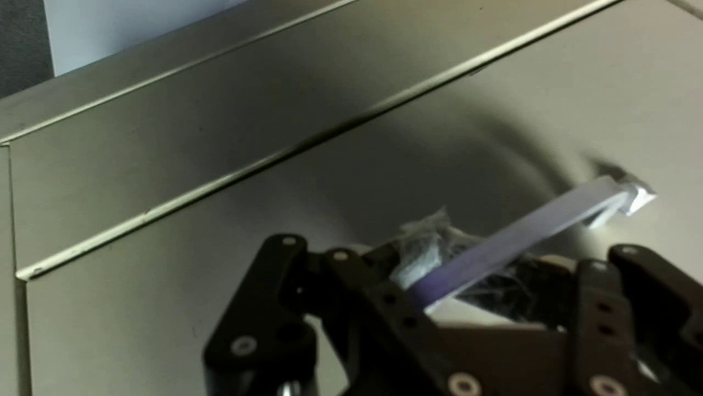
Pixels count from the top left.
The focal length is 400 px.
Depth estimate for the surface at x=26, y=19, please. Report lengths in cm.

Roughly 95.8cm.

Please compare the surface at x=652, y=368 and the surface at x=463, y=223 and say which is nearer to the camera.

The surface at x=652, y=368.

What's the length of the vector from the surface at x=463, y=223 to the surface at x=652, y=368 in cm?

Roughly 7.4cm.

